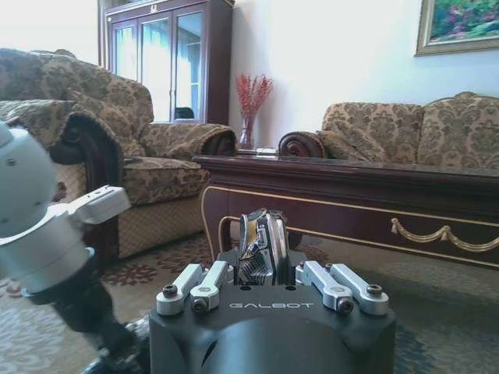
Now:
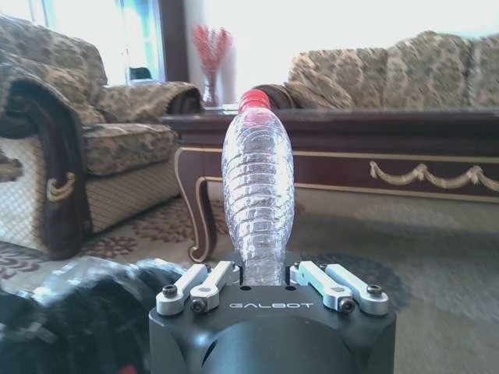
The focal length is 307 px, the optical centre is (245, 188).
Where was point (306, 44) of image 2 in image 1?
[343, 97]
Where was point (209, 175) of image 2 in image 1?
[232, 214]
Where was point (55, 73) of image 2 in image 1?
[109, 109]
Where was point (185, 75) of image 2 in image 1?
[225, 117]
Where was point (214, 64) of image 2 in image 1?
[252, 109]
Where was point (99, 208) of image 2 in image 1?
[127, 235]
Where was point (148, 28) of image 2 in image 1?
[196, 74]
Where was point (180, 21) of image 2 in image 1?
[225, 69]
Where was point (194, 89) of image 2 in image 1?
[230, 132]
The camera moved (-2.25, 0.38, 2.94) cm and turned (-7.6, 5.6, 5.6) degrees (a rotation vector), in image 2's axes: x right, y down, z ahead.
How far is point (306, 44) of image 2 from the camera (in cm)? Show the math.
Same point in image 1: (343, 97)
Lens distortion: small
Corrected for the turn = (343, 97) rotated by (7.6, -5.6, -5.6) degrees = (303, 45)
Shift in x = 303 − 306 = -3 px, too small to triangulate
Depth by eye ≈ 265.4 cm
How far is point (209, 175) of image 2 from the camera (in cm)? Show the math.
Same point in image 1: (232, 214)
Lens distortion: small
Corrected for the turn = (232, 214) rotated by (7.6, -5.6, -5.6) degrees = (202, 176)
Shift in x = 202 − 209 = -7 px, too small to triangulate
Depth by eye ≈ 96.4 cm
